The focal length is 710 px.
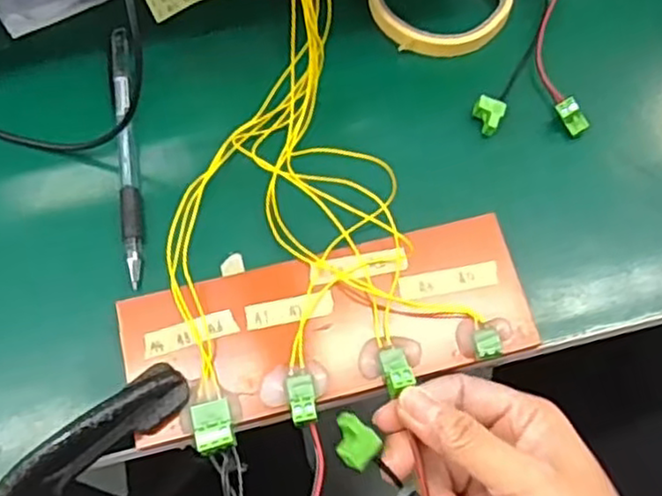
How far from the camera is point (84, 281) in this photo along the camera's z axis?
1.204ft

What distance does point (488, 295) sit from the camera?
351mm

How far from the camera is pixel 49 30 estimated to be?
0.423 meters

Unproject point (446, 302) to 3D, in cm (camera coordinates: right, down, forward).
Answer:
(5.8, 2.7, 35.2)

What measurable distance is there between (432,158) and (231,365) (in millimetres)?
163

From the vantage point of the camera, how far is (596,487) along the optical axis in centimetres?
30.5

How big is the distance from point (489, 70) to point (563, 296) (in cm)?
14.2

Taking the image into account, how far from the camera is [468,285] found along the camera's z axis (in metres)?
0.354

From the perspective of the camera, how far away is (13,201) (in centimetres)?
39.1

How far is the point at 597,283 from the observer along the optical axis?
0.365 m

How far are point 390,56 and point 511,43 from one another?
7.3 centimetres

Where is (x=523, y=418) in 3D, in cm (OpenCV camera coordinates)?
(9.0, 7.9, 32.8)

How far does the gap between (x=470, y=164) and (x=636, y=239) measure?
98 millimetres

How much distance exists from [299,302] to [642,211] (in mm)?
192

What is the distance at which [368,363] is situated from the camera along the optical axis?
0.338m

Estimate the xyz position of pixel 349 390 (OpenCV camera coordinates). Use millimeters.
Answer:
(9, 67, 335)

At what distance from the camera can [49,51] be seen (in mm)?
424
